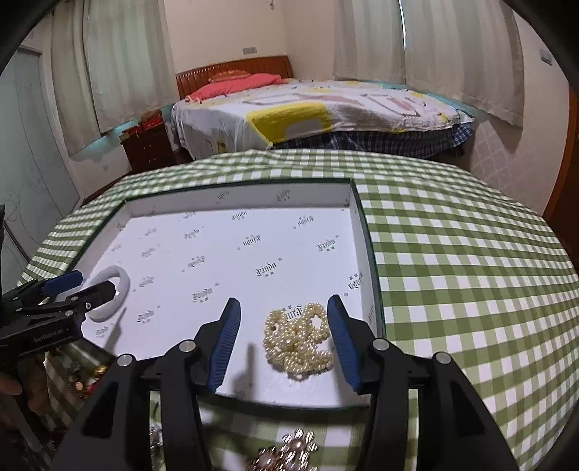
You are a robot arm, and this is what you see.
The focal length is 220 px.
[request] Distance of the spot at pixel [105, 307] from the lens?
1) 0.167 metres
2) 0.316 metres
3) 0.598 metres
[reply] 1
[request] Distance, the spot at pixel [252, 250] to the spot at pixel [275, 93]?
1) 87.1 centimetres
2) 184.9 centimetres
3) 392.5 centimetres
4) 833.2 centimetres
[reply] 1
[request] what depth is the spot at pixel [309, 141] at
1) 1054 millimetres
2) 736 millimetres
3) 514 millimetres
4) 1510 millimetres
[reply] 3
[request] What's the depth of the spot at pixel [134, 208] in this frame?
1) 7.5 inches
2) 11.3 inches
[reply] 2
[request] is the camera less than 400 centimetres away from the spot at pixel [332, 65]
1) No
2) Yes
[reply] 2
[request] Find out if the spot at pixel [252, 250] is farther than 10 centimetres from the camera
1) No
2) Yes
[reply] 2
